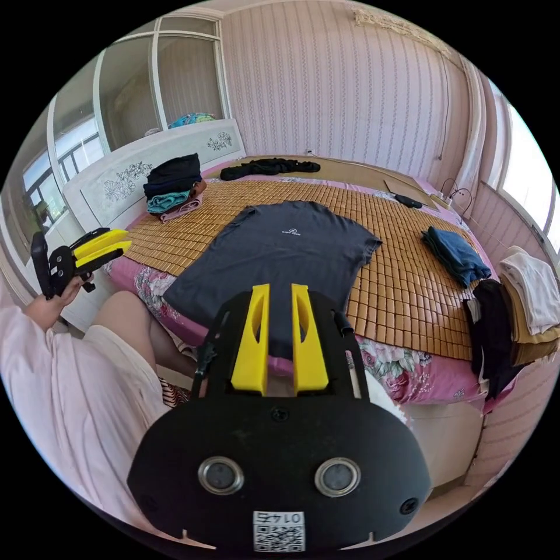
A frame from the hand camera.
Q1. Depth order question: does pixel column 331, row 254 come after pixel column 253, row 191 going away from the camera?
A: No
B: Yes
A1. A

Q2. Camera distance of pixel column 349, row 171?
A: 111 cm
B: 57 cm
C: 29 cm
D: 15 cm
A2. A

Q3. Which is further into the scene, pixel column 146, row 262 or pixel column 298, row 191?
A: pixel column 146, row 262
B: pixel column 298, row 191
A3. B

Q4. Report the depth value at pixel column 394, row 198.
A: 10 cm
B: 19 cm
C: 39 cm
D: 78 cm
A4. D

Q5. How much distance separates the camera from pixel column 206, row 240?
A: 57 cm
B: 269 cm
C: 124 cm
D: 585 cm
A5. A

